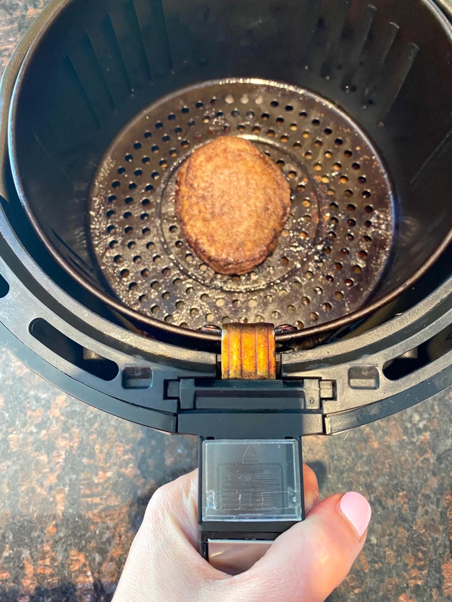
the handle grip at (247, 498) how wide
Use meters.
It measures about 0.046 m.

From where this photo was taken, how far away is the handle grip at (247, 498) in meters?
Approximately 0.232 m.

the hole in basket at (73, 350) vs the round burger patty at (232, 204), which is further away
The round burger patty is the more distant one.

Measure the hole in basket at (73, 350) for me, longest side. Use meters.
Approximately 0.048 m.

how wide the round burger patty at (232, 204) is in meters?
Around 0.076 m, I'd say.

